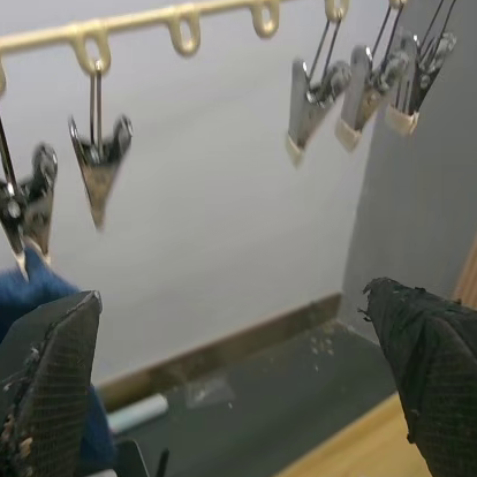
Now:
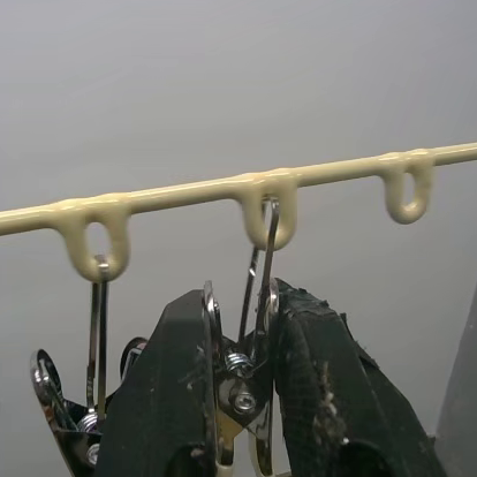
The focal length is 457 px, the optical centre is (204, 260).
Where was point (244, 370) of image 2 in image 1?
[98, 158]
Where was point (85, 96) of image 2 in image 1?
out of view
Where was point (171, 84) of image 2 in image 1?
out of view
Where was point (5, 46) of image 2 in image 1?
out of view
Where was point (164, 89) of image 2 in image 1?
out of view
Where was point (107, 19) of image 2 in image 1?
out of view
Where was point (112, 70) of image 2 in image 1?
out of view
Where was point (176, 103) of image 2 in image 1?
out of view
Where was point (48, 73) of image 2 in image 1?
out of view
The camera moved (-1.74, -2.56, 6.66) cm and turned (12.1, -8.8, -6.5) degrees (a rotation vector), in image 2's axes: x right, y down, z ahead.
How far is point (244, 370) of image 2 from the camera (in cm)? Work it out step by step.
Same point in image 1: (98, 158)
Lens distortion: small
Corrected for the turn = (98, 158) rotated by (-12.1, 8.8, 6.5) degrees = (178, 250)
Disparity in y = 250 - 370 = -120 px
Pixels from centre = 250 - 260 = -10 px
Depth = (focal length * move down - pixels from centre * move ahead) / disparity = (457 * (-2.56) - (-10) * 6.66) / (-120) = (-1169.92 - (-66.6)) / (-120) = -1103.32 / (-120) = 9.2 cm
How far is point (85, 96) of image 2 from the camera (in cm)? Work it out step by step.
Same point in image 1: out of view, so can't triangulate
Depth ~ 61.6 cm
